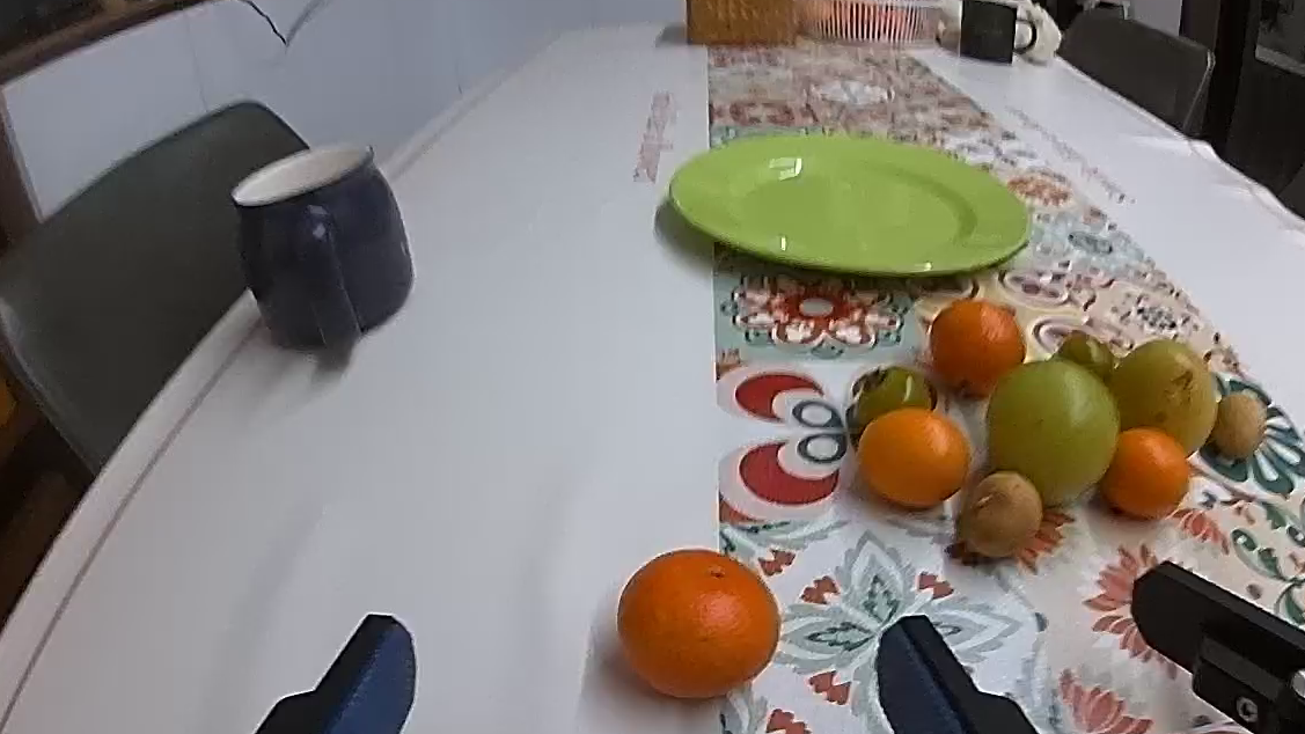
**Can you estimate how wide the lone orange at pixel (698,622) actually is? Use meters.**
roughly 0.041m

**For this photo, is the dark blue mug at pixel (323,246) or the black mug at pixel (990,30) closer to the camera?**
the dark blue mug

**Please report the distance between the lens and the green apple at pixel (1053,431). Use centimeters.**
roughly 20.0cm

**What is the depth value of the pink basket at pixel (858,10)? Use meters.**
roughly 0.882m

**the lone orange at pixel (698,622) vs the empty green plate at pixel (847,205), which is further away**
the empty green plate

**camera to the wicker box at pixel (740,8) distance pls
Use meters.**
roughly 0.868m

